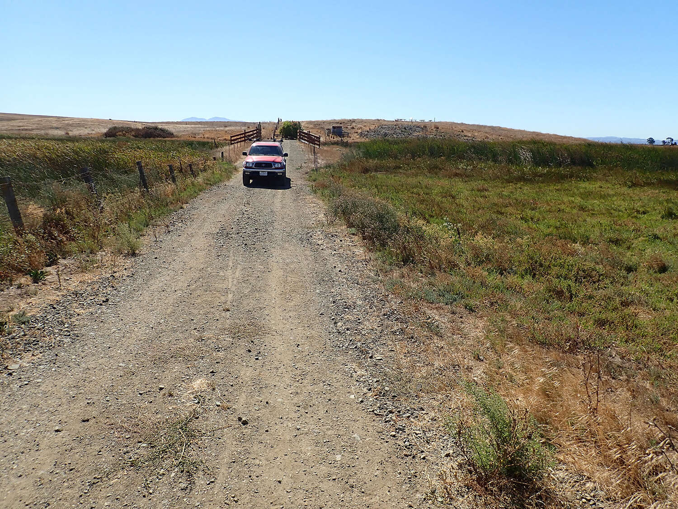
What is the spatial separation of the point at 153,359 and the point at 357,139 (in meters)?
54.0

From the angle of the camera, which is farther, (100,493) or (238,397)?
(238,397)

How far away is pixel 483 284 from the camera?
723 cm

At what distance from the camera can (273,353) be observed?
492 cm

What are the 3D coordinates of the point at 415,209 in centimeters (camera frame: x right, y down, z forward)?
(276, -162, 1329)

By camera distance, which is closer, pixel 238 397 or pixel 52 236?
pixel 238 397

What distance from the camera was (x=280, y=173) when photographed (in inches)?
706

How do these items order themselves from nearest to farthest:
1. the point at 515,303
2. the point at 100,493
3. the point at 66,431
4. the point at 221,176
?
the point at 100,493
the point at 66,431
the point at 515,303
the point at 221,176

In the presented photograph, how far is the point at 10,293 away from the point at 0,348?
189 cm

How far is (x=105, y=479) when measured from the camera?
9.98ft

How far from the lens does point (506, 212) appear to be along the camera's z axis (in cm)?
1391

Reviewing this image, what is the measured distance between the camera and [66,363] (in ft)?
14.8

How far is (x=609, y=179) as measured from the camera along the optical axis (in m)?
22.4

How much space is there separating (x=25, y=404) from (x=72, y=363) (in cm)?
73

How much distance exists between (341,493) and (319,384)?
4.67 feet

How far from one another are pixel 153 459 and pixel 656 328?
23.2 ft

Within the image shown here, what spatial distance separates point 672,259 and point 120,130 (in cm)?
6582

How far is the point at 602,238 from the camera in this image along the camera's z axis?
35.3ft

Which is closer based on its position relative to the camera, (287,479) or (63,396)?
(287,479)

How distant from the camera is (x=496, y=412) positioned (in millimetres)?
3342

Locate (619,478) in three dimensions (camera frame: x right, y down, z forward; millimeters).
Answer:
(2265, 1810, 2963)

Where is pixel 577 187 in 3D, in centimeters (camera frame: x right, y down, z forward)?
(1282, -357, 1969)

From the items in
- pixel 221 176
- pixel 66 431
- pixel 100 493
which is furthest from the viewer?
pixel 221 176
